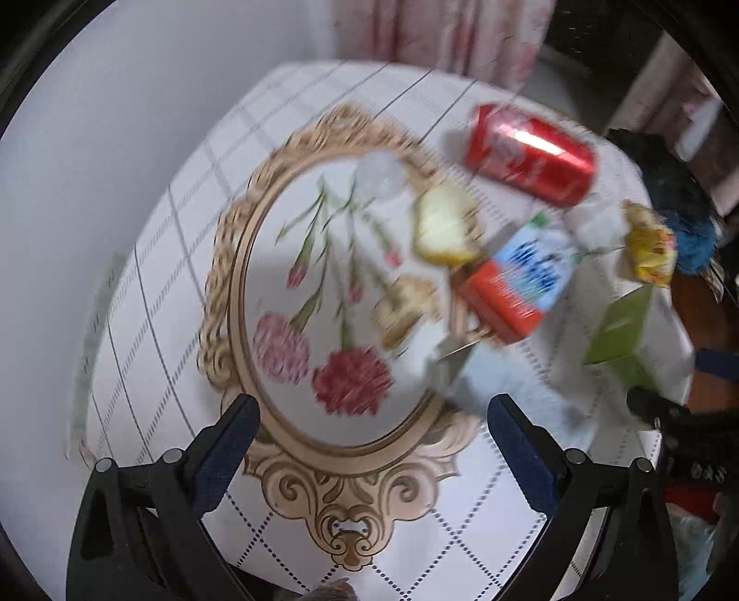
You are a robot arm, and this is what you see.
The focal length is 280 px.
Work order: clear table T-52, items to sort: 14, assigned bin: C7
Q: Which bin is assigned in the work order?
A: Bin C7
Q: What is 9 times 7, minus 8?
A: 55
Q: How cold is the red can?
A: The photo can't show its temperature.
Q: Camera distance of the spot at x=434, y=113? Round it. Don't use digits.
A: Twenty-three centimetres.
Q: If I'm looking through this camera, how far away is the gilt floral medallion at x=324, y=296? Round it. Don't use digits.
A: Eighteen centimetres.
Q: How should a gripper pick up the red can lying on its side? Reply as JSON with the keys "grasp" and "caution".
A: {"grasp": "close the jaws gently across the middle of its round body", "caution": "avoid squeezing hard, since it could dent or roll away"}
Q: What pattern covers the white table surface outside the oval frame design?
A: It has a diamond lattice made of crossing dark lines, some of them dotted.
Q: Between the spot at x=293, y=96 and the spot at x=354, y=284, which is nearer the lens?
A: The spot at x=354, y=284.
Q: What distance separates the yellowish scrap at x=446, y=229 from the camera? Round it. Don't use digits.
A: Eighteen centimetres.
